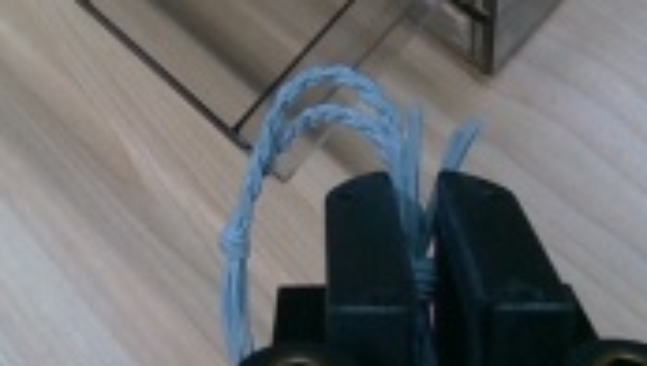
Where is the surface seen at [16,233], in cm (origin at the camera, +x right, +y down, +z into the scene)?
(-10.6, 1.8, 28.6)

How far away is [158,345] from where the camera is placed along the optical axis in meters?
0.266

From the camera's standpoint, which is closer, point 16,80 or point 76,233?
point 76,233

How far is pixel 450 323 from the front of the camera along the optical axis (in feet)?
0.291

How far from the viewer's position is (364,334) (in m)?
0.076

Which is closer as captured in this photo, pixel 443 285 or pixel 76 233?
pixel 443 285

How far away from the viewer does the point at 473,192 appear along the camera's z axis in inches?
3.98

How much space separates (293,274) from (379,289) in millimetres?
187

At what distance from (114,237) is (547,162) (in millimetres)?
147

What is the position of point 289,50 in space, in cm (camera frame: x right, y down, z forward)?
(-1.2, -4.7, 28.8)

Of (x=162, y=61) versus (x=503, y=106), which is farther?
(x=162, y=61)

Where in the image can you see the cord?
(237, 244)

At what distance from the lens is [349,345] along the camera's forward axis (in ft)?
0.251

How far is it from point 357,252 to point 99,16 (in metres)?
0.236

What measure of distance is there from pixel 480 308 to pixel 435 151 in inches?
7.67

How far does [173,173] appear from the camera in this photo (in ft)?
0.926

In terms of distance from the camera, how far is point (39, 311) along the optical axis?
0.276 metres

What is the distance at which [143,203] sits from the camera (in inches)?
11.06
